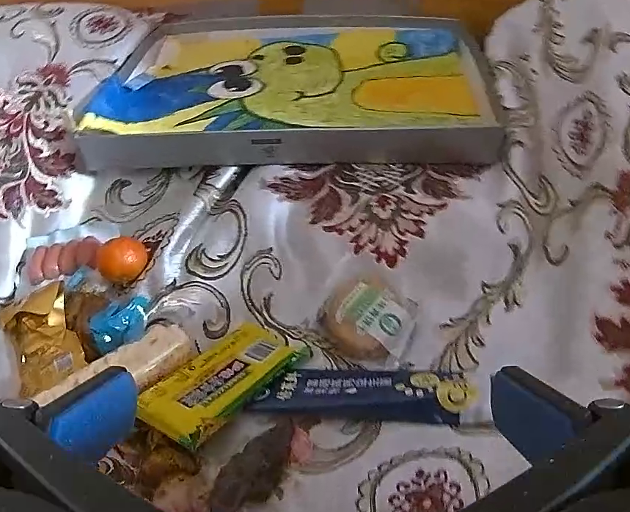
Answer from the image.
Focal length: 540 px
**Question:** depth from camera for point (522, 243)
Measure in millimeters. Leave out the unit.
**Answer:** 364

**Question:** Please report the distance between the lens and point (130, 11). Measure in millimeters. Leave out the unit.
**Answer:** 603

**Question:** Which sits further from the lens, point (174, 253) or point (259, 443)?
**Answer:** point (174, 253)

